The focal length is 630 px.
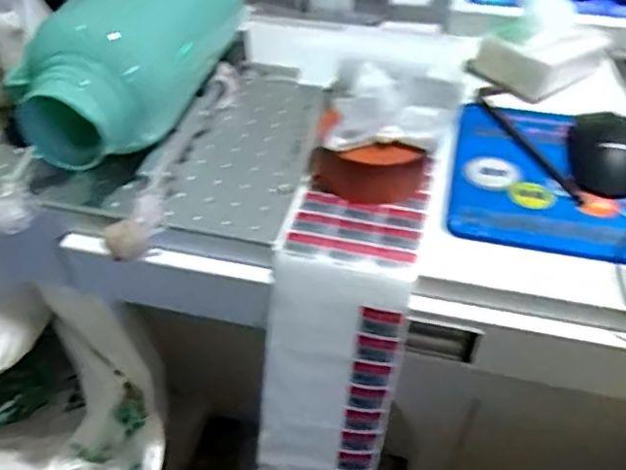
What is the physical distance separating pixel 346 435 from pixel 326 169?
24.4 cm

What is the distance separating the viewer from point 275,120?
0.649 meters

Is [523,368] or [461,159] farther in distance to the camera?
[461,159]

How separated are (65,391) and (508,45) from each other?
3.142ft

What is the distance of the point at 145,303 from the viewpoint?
581mm

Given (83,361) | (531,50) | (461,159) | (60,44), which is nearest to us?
(60,44)

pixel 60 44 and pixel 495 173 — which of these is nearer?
pixel 60 44

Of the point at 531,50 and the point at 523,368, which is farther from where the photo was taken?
the point at 531,50

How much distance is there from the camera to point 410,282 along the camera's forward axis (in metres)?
0.504

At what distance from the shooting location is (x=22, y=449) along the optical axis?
38.22 inches

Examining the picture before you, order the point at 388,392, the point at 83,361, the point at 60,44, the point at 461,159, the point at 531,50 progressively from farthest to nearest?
the point at 83,361
the point at 531,50
the point at 461,159
the point at 388,392
the point at 60,44

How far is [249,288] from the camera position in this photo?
545 mm

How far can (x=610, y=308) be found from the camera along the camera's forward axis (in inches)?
18.64

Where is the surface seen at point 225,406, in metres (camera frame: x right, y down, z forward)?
(-0.152, 0.297, 1.092)

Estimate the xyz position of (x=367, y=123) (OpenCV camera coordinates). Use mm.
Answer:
(45, -93, 531)

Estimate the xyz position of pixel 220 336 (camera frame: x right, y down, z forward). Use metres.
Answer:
(-0.149, 0.164, 1.018)

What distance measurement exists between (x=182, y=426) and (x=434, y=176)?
700 mm

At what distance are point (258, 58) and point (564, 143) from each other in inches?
13.14

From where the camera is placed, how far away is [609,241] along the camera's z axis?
527mm

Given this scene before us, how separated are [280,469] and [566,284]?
1.043 feet

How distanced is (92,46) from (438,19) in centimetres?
45.2

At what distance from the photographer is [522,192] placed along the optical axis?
1.869ft

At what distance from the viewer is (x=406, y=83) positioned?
52.1 cm
